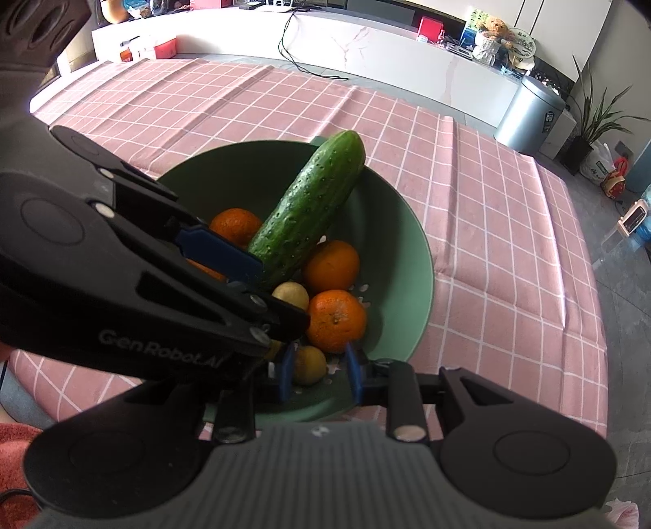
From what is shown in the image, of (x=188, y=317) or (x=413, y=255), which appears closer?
(x=188, y=317)

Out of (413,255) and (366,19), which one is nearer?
(413,255)

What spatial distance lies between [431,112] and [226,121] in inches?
13.03

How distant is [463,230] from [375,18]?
1.728m

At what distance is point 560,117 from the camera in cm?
106.5

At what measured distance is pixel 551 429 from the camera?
0.156ft

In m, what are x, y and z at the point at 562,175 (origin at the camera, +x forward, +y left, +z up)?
(1.227, -1.342, 0.545)

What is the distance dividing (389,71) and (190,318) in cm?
167.8

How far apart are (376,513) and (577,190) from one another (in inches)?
74.34

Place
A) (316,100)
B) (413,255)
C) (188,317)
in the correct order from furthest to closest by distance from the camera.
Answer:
(316,100) > (413,255) > (188,317)

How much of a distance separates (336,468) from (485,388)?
50 millimetres

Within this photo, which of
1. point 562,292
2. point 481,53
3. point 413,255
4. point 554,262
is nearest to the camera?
point 413,255

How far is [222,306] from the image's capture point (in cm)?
8.9

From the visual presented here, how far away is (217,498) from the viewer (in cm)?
3.7

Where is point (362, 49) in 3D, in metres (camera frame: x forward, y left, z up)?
(1.244, -0.213, 1.153)

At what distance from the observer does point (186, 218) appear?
13.4 cm

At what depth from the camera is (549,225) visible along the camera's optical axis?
330mm

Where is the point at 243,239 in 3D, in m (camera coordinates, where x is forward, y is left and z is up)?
(0.217, 0.056, 0.026)

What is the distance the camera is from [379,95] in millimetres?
445

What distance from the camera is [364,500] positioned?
3.8 centimetres

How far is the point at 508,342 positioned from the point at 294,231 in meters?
0.212

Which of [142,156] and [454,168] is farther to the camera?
[454,168]

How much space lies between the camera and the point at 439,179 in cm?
33.9
